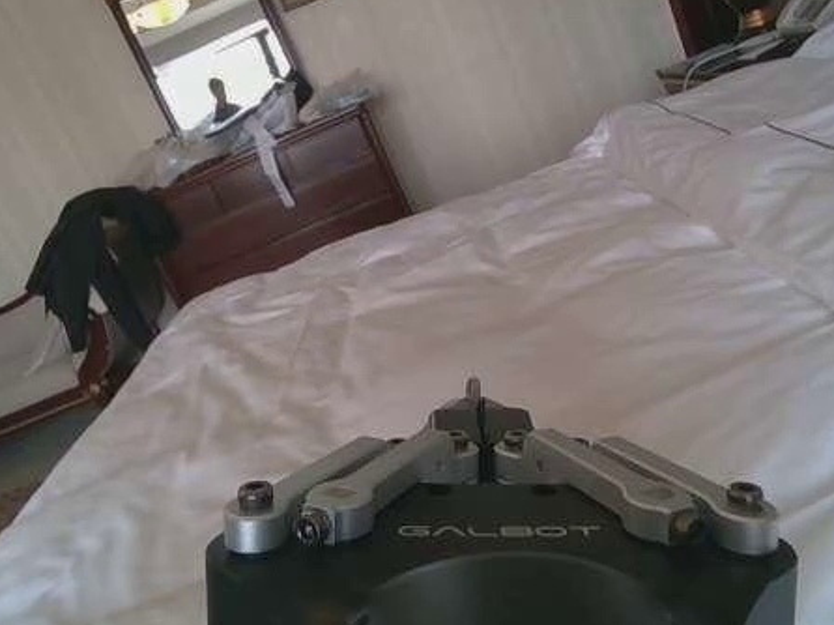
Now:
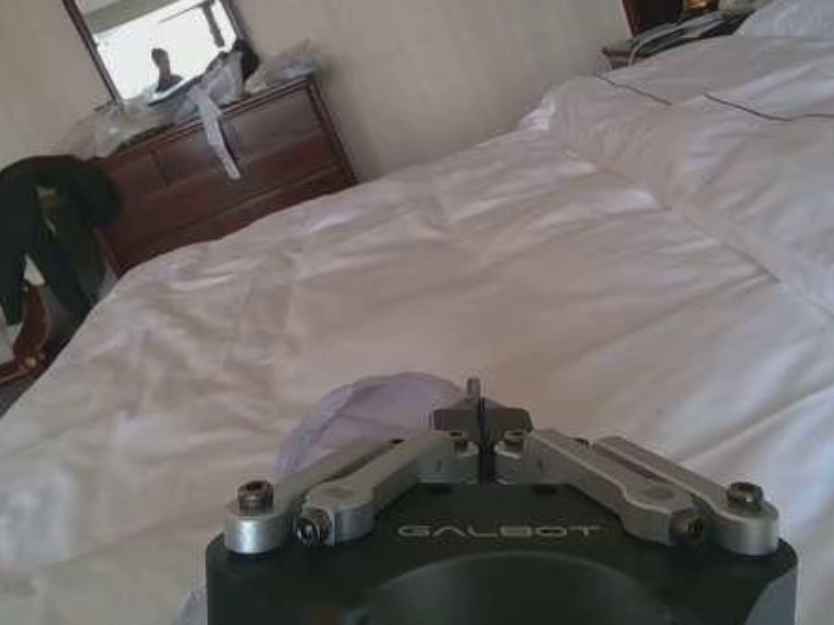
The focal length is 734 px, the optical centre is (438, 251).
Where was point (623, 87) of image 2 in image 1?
[680, 114]
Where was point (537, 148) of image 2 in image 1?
[592, 178]
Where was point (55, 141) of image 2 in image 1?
[117, 173]
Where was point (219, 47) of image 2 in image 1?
[274, 78]
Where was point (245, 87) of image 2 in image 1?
[299, 116]
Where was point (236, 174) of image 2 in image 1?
[291, 203]
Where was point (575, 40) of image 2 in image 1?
[627, 61]
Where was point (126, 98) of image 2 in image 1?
[184, 129]
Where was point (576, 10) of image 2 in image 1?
[628, 31]
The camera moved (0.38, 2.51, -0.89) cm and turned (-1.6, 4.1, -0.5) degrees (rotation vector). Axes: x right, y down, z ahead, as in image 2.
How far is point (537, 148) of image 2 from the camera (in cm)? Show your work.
In image 1: (592, 178)
Lens distortion: small
Corrected for the turn = (592, 178) rotated by (1.6, -4.1, 0.5) degrees = (539, 159)
Shift in y = 159 - 148 = 11 px
Pixels from centre = 159 - 251 = -92 px
Depth = (focal length * move down - pixels from centre * move ahead) / shift = (734 * 2.51 - (-92) * (-0.89)) / 11 = (1842.34 - 81.88) / 11 = 1760.46 / 11 = 160.0 cm
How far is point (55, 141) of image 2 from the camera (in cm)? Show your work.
In image 1: (117, 173)
Lens distortion: small
Corrected for the turn = (117, 173) rotated by (1.6, -4.1, 0.5) degrees = (52, 146)
Shift in y = 146 - 141 = 5 px, too small to triangulate
Depth by eye ≈ 357.1 cm
